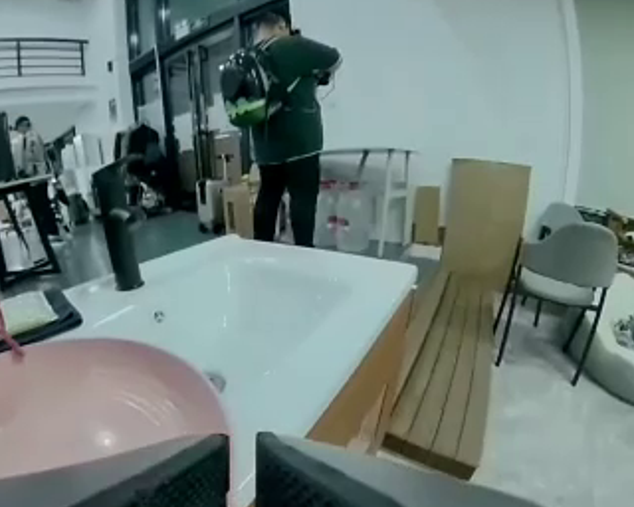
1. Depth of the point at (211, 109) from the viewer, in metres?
Around 3.773 m
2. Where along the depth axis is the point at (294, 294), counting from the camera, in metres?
Around 0.467 m
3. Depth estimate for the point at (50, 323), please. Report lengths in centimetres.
Around 25.5 cm
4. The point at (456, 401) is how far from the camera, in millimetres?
Around 1131 mm
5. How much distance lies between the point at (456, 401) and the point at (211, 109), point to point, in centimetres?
Around 416.6 cm
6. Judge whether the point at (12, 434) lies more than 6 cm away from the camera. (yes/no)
Yes
